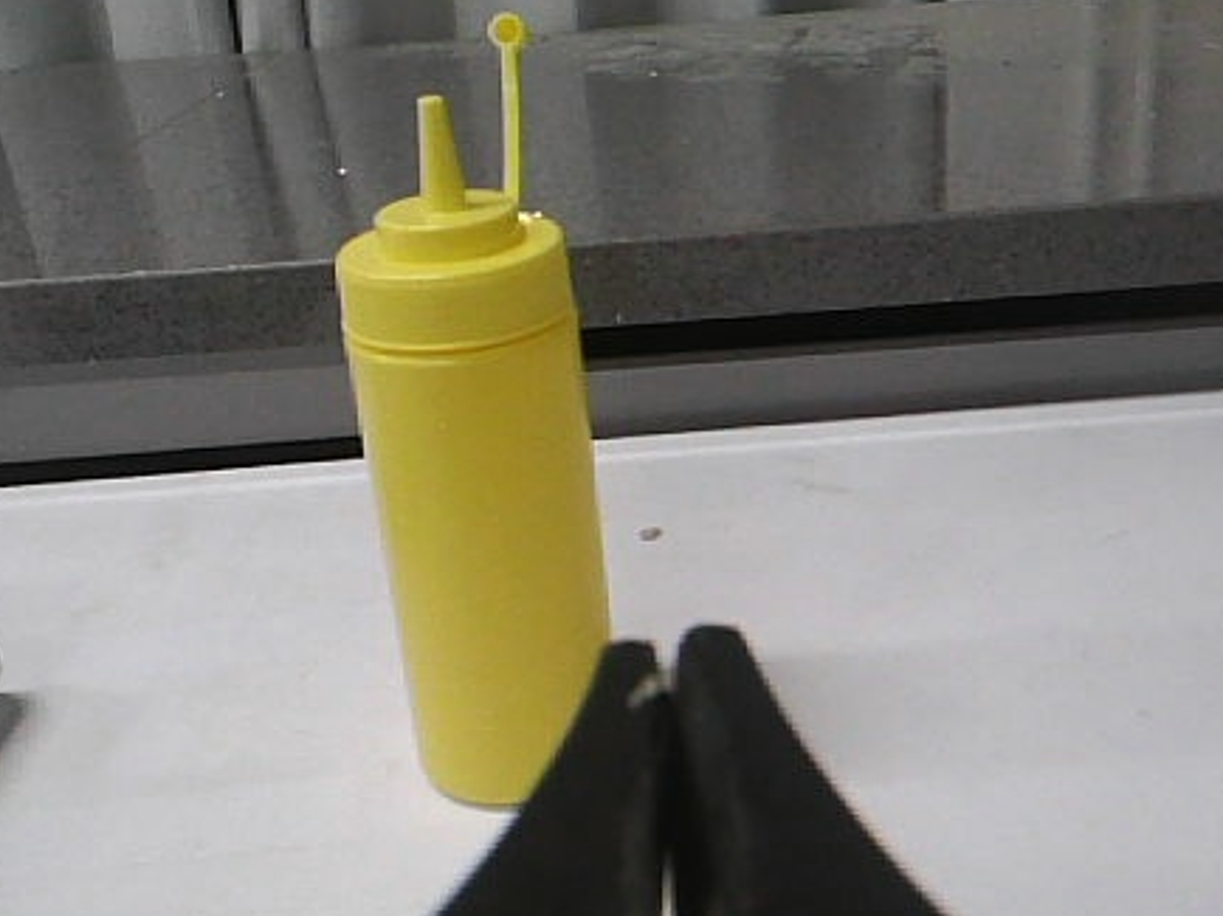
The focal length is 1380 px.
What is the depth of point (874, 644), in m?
0.464
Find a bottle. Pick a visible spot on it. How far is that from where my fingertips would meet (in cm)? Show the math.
Where the fingertips would meet: pixel (705, 740), depth ≈ 11.7 cm
Bottle: pixel (457, 286), depth ≈ 34.1 cm
Forward = object depth - fingertip depth = 34.1 - 11.7 = 22.4 cm
Right of the fingertips ≈ -5.5 cm
Down from the fingertips ≈ -5.0 cm
Total distance = √(forward² + right² + down²) = √(22.4² + (-5.5)² + (-5.0)²) = 23.6 cm
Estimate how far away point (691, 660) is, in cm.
10.7
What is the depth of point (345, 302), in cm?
35.8
